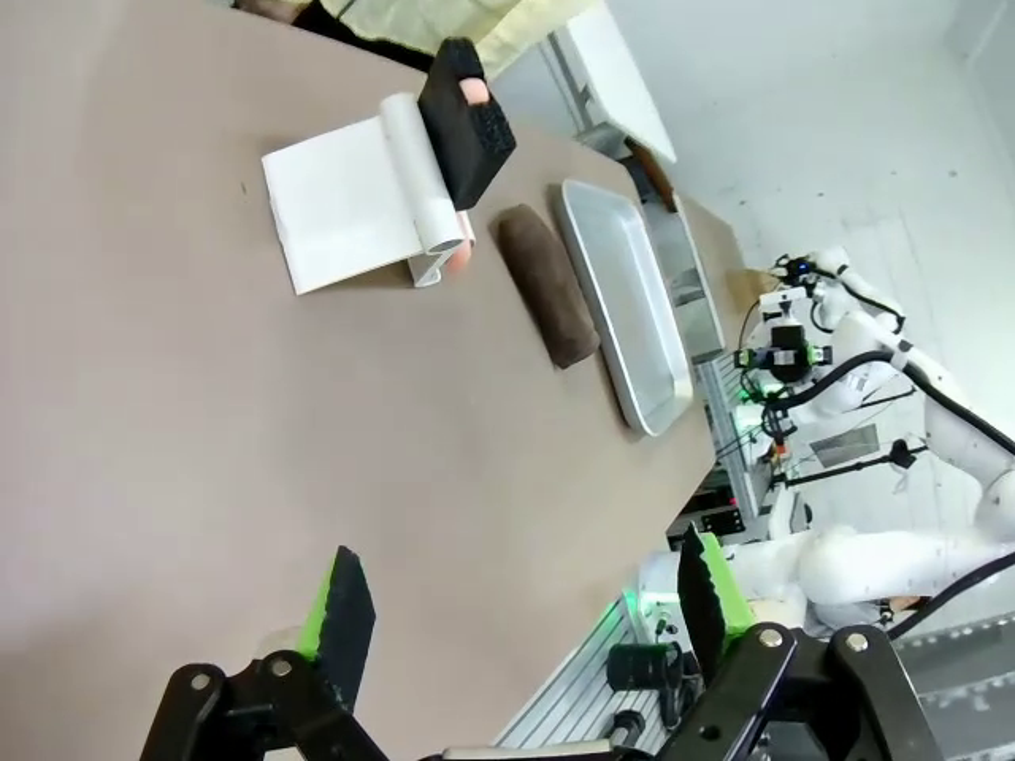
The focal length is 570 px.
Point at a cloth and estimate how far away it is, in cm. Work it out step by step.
Position in the image: (544, 281)
Edges: (511, 206), (584, 359)
Size in pixels = sqrt((584 - 511)^2 + (359 - 206)^2) = 170 px
Actual size: about 18.3 cm
Distance from the camera = focal length * actual size / size in pixels = 570 * 18.3 / 170 = 61.4 cm
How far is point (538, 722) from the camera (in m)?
0.669
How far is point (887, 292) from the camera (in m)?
3.309
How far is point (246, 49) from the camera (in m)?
0.334
